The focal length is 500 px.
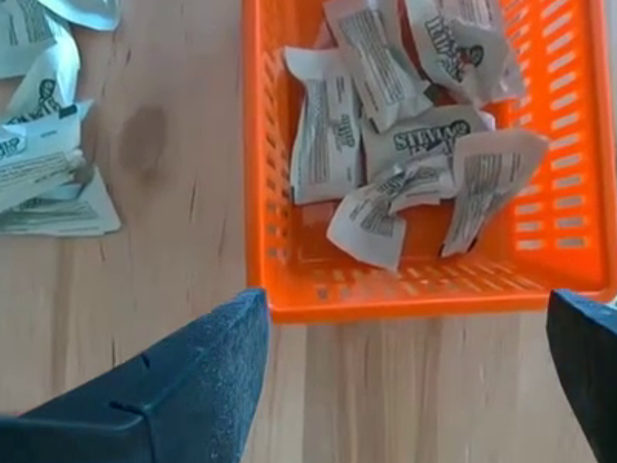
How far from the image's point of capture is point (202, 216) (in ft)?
0.658

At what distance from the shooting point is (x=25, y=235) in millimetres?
199

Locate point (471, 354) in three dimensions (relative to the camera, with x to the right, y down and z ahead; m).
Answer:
(0.067, 0.050, 0.200)

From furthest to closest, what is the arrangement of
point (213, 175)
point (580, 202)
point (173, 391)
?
point (213, 175), point (580, 202), point (173, 391)

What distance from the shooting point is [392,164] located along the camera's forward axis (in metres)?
0.193

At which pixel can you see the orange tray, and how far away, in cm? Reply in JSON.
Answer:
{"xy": [579, 128], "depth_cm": 15.7}

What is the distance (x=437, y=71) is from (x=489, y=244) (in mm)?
73

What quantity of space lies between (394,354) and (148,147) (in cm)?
12.6

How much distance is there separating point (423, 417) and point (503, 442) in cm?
3.5

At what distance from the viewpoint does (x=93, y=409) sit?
63 mm

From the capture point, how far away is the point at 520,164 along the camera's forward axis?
0.178 m

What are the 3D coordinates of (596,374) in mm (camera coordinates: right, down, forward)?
(50, 25, 83)

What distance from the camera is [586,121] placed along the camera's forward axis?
0.504ft

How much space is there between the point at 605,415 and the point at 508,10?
17.3cm

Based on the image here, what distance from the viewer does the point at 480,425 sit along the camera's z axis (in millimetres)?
198

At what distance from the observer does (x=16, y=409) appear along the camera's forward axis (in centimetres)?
19.5

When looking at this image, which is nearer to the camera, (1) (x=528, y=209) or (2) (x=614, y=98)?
(1) (x=528, y=209)

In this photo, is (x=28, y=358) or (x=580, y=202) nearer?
(x=580, y=202)
